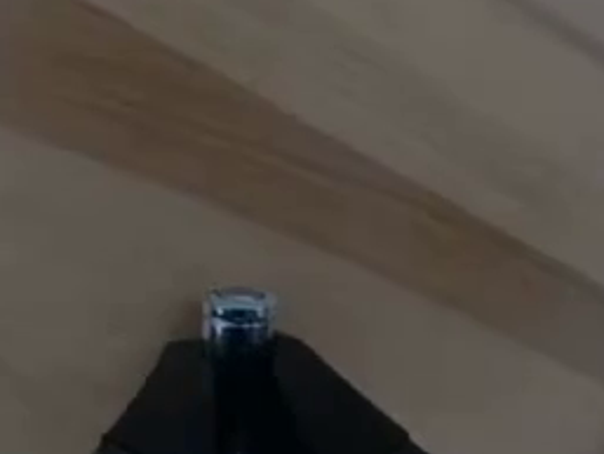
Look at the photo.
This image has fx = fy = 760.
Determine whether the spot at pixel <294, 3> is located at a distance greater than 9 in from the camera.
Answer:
Nope
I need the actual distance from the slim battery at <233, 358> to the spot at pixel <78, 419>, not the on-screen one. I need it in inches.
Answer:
0.9 in
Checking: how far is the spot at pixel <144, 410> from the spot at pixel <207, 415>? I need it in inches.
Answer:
0.3 in
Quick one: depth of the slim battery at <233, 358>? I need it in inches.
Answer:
3.9 in
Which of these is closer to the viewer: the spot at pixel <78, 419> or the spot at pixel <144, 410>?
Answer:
The spot at pixel <144, 410>
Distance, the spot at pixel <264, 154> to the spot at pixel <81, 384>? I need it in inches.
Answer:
1.5 in
